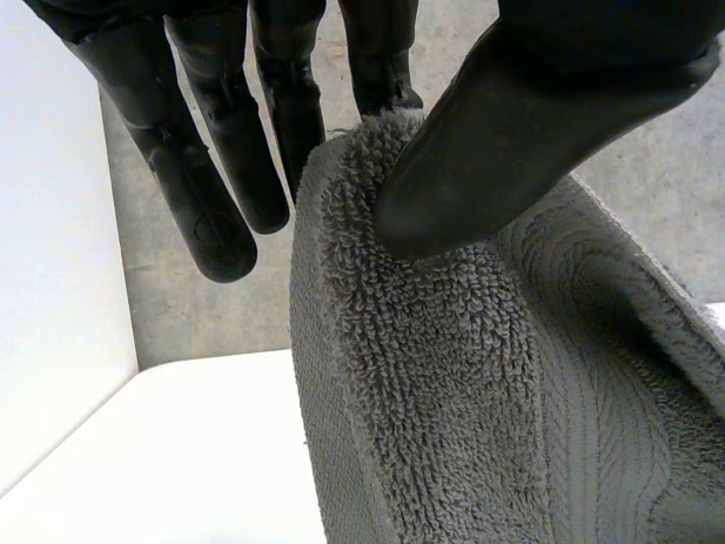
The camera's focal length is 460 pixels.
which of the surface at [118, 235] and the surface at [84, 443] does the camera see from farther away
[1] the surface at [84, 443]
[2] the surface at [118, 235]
[2] the surface at [118, 235]

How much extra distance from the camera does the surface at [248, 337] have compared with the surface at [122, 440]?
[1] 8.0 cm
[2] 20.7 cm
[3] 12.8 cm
[2] 20.7 cm

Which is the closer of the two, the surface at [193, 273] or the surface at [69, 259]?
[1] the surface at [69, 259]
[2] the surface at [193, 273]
[1] the surface at [69, 259]

